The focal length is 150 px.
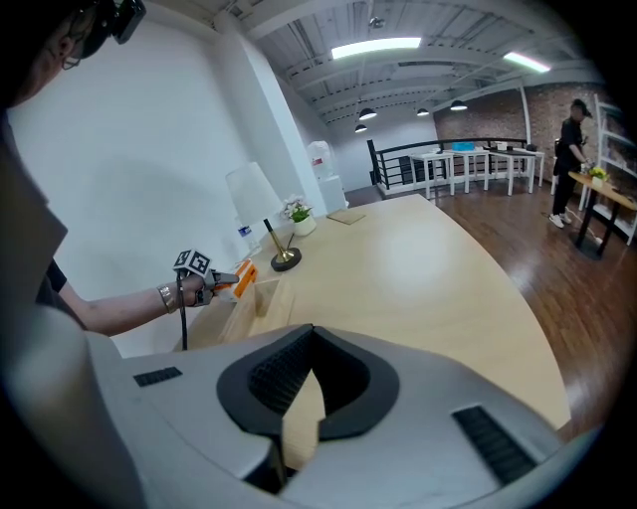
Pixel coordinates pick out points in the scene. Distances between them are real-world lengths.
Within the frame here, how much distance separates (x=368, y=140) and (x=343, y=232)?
3.54 meters

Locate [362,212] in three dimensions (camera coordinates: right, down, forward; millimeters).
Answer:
(225, -207, 740)

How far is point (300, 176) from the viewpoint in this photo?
1.08 m

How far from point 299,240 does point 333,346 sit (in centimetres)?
66.0

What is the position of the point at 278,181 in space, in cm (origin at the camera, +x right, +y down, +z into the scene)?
(-31.4, -55.0, 107.7)

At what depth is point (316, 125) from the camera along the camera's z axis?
11.339 feet

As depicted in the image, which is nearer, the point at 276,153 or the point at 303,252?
the point at 303,252

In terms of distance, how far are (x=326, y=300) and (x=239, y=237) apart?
0.64 meters

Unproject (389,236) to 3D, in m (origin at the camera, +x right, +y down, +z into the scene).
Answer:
(0.251, -0.058, 0.502)

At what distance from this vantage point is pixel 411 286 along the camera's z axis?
31.2 cm

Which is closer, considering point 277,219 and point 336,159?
point 277,219

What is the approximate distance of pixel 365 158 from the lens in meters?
4.31

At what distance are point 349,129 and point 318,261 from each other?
211.89 inches

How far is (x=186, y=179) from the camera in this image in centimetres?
49.7

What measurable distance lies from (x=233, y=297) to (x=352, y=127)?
18.417 ft

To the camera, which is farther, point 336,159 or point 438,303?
point 336,159

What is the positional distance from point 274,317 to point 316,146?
171.7cm

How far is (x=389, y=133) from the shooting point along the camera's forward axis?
380.9 cm

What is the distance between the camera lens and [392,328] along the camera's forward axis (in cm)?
25.5

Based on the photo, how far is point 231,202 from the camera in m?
0.73

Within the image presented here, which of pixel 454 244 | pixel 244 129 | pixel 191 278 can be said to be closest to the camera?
pixel 191 278

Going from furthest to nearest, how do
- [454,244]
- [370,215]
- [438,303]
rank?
[370,215]
[454,244]
[438,303]

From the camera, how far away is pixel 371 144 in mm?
2922
